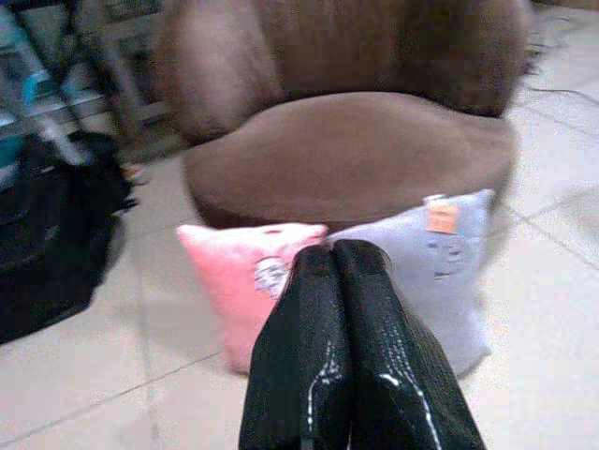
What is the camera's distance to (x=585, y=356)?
0.825 m

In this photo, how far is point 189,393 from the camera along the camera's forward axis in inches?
34.37

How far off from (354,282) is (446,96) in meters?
0.988

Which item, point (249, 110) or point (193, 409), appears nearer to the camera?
point (193, 409)

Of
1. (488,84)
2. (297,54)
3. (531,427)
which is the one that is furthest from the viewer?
(297,54)

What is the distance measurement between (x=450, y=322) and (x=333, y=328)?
28.53 inches

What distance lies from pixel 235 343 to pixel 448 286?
0.436 metres

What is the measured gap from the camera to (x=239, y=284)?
708mm

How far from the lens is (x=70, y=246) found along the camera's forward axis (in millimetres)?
1067

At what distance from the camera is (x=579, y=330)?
0.866 meters

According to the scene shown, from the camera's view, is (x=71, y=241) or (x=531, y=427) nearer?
(x=531, y=427)

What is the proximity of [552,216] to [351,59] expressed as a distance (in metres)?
0.754

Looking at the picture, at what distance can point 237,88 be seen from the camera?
3.220 feet

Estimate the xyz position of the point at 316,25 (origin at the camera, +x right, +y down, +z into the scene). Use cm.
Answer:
(4.0, -52.2, 99.7)

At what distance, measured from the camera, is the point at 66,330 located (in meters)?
1.061

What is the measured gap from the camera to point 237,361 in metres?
0.829

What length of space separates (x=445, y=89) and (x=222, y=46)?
0.562 m

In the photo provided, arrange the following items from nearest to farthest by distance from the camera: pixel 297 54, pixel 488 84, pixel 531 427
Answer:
pixel 531 427 < pixel 488 84 < pixel 297 54

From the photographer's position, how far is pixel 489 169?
2.622ft

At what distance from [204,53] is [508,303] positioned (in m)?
0.956

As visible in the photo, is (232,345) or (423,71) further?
(423,71)

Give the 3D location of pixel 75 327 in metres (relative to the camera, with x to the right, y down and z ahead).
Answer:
(-0.633, 0.287, 1.065)

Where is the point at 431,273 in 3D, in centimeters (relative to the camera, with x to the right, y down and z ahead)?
(22.4, 8.3, 65.5)
